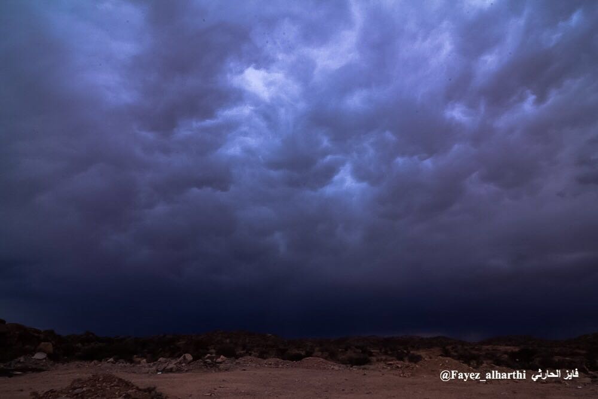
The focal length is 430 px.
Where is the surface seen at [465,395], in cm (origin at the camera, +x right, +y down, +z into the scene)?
(738, 869, 1886)

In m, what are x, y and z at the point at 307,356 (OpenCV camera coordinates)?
(0.69, 12.52, 33.91)

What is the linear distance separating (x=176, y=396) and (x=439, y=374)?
15.1m

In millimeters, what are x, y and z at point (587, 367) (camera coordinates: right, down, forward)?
(20190, 11758, 29797)

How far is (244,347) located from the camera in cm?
4197

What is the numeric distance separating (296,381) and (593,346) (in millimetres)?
40996

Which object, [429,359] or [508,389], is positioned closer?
[508,389]

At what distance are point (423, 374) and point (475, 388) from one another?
4.54 meters

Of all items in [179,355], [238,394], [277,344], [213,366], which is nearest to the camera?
[238,394]

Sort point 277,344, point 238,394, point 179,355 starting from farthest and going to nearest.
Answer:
point 277,344 > point 179,355 > point 238,394

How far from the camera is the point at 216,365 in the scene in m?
28.2

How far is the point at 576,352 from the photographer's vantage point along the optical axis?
40.7m

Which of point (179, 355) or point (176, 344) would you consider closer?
point (179, 355)

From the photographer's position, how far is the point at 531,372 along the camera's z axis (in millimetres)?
26172

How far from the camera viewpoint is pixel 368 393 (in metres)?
19.7

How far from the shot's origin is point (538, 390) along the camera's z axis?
20.0 metres

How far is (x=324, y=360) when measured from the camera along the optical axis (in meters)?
30.8

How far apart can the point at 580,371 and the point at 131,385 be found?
89.2 feet

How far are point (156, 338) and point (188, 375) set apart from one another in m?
28.4

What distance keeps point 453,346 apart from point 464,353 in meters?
15.7

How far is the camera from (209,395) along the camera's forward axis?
18.5m

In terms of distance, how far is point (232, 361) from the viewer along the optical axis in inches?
1190
